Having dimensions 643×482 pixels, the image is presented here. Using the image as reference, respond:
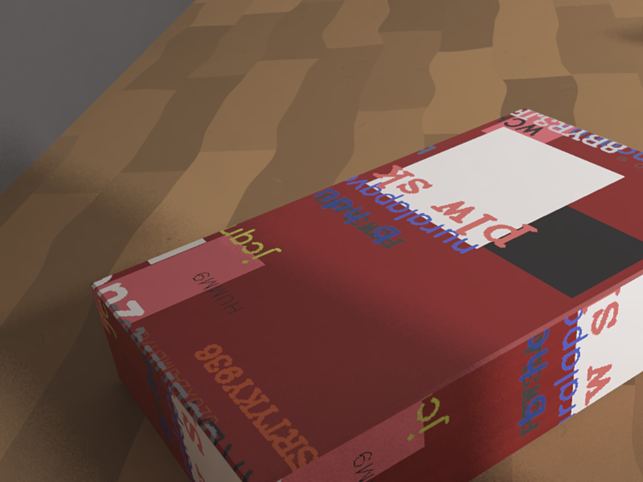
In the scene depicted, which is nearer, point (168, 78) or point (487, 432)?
point (487, 432)

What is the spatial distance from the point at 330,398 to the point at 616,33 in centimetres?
34.6

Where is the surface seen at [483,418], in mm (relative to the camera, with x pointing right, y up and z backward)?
(37, -41, -190)

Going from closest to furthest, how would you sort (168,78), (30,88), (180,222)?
(180,222)
(30,88)
(168,78)

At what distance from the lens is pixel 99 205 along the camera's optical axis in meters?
0.34

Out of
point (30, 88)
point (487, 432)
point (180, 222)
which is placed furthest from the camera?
point (30, 88)

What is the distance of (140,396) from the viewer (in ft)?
0.73

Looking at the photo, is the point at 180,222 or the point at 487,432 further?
the point at 180,222

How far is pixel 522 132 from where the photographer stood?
0.904 ft

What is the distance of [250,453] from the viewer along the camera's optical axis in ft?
0.54

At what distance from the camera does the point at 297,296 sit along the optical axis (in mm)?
209

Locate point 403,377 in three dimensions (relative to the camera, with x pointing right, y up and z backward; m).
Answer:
(0.018, -0.030, -0.179)

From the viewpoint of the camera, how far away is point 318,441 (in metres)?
0.17

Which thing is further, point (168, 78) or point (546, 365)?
point (168, 78)

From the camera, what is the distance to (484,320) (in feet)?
0.63

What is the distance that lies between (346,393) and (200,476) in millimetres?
44

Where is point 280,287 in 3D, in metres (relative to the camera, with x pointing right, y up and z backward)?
(-0.011, -0.012, -0.213)

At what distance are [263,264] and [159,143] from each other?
18.3cm

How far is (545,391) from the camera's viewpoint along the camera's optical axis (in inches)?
7.85

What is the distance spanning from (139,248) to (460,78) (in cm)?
19.5

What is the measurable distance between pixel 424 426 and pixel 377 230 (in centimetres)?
6.9

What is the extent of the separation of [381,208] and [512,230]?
0.129ft

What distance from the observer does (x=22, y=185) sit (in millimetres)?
364
